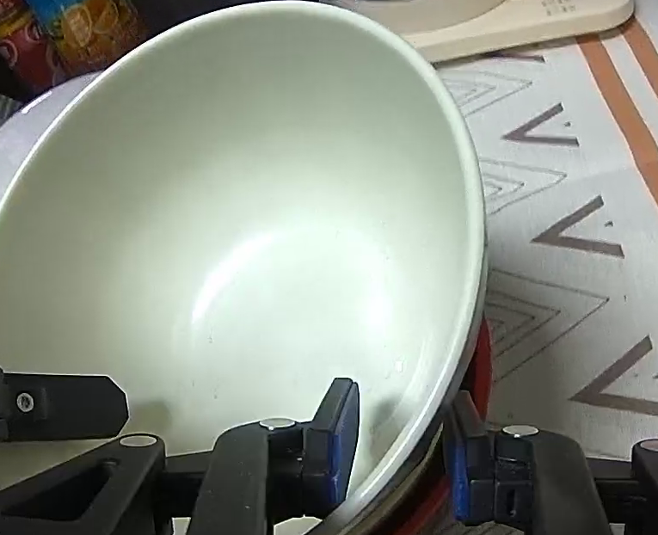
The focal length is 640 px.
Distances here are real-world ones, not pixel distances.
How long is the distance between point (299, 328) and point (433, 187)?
60 mm

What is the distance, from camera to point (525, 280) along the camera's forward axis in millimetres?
295

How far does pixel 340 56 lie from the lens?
149mm

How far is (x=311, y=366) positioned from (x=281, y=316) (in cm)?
1.8

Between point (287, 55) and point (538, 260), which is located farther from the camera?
point (538, 260)

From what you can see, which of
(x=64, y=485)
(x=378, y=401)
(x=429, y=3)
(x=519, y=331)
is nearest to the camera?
(x=64, y=485)

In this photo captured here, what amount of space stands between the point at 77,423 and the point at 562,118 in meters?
0.31

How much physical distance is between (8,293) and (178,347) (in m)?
0.06

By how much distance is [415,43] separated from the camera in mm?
396

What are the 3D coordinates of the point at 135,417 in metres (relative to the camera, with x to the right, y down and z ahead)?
(-0.058, 0.044, 0.181)

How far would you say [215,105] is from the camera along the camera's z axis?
0.579 ft

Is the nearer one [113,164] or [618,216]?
[113,164]

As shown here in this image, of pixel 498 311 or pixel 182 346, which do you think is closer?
pixel 182 346

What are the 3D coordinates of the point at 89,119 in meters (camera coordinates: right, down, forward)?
(-0.070, -0.042, 0.174)

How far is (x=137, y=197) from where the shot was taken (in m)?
0.19

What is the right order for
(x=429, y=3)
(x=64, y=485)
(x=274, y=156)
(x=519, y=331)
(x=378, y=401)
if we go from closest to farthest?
(x=64, y=485)
(x=378, y=401)
(x=274, y=156)
(x=519, y=331)
(x=429, y=3)

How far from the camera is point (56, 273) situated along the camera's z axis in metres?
0.18

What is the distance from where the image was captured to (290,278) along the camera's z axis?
0.19 m

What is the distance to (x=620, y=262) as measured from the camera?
284mm

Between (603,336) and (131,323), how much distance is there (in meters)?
0.20

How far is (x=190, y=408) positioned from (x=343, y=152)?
87mm

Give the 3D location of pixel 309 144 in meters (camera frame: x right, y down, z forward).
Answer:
(-0.006, -0.034, 0.175)

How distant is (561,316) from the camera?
0.28 metres
